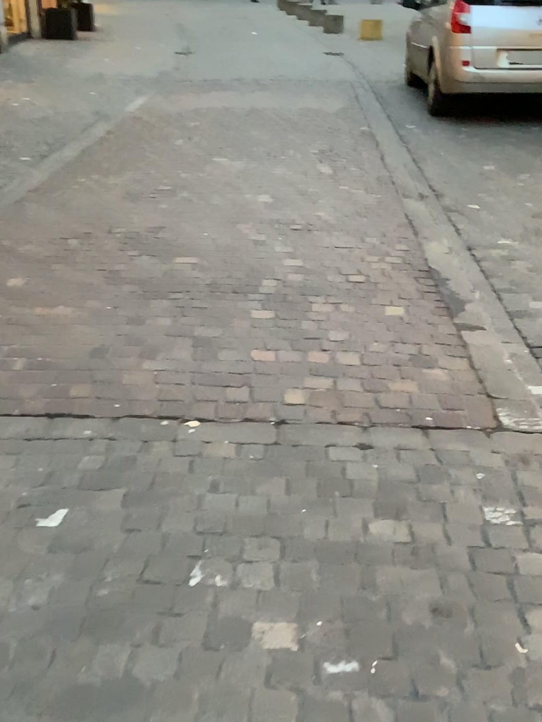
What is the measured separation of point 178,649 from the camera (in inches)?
68.4

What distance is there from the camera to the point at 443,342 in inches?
134

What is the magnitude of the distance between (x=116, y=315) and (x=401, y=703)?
2.38 metres

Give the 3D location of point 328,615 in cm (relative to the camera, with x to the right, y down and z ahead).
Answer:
(13, 58, 185)

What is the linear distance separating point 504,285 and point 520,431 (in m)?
1.56

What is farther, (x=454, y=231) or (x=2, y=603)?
(x=454, y=231)

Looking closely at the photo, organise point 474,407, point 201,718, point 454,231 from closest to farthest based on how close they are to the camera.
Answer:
point 201,718 → point 474,407 → point 454,231

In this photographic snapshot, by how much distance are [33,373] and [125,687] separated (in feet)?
5.45

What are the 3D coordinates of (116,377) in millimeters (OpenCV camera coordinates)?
(-571, 61, 3019)

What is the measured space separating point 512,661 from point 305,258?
2947mm

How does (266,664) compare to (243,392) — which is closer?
(266,664)

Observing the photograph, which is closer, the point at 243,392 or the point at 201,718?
the point at 201,718

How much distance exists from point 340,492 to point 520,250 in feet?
9.19

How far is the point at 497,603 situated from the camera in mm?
1914

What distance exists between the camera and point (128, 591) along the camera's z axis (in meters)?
1.91

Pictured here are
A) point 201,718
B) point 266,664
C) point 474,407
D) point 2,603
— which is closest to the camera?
point 201,718

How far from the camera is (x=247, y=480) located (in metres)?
2.38

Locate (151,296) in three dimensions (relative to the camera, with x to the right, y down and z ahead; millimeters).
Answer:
(-561, -301, 3843)

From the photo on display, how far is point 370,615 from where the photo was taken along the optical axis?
186cm

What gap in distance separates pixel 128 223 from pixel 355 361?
2326 mm

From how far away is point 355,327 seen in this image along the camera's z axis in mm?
3520

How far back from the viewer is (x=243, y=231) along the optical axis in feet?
15.9

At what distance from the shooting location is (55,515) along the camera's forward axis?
219 cm
